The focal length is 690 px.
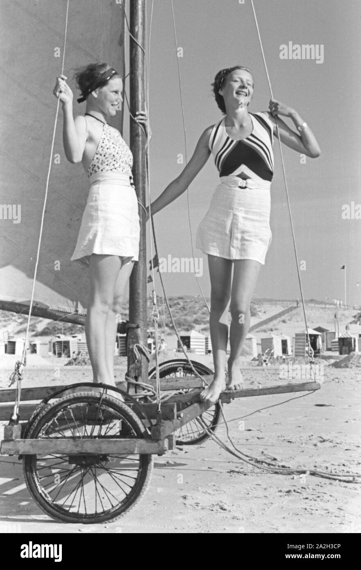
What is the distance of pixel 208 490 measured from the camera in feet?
13.0

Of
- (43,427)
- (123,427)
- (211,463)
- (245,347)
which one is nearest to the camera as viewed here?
(43,427)

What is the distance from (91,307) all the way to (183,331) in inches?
959

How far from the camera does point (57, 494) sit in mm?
3461

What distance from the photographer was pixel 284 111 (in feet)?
13.0

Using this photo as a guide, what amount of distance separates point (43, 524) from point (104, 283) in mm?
1235

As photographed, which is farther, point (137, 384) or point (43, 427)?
point (137, 384)

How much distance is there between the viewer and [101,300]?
12.1 ft

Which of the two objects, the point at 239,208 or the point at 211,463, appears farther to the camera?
the point at 211,463

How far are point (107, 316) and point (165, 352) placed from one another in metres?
10.2

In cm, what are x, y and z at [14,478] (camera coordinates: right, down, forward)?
(-104, 121, 431)

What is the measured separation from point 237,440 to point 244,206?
2.36 m

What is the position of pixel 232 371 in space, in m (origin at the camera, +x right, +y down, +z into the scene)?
(0.30, 0.51, 4.07)

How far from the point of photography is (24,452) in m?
3.10

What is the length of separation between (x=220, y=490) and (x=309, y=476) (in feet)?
2.14

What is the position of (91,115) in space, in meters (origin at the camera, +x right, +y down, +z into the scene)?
(-0.50, -0.94, 3.85)

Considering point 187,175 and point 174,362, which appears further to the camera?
point 174,362

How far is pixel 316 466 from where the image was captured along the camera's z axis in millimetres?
4641

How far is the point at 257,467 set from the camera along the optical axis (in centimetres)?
426

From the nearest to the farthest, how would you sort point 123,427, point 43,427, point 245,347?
point 43,427 → point 123,427 → point 245,347

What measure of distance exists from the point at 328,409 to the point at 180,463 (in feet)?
10.7

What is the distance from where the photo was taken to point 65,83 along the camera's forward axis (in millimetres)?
3455

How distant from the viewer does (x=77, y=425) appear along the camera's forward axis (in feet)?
11.6
